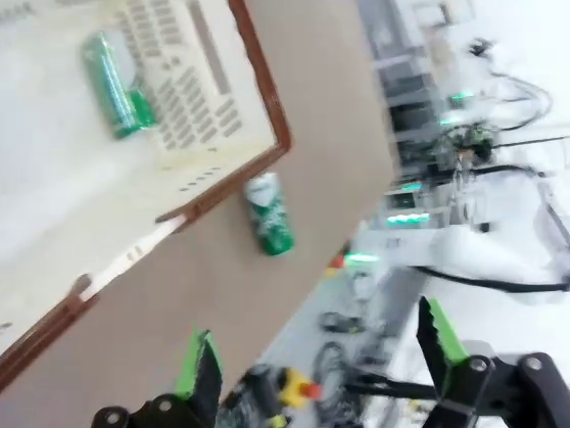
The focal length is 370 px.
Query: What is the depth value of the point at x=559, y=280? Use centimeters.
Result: 68.4 centimeters.
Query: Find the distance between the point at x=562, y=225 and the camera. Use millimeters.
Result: 740 millimeters.
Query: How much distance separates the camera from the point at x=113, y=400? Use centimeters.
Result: 36.4 centimeters.
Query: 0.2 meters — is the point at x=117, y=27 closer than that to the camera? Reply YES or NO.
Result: NO.
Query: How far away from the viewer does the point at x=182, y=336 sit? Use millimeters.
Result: 458 millimeters.
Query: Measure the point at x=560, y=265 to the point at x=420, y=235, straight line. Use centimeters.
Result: 38.6 centimeters.
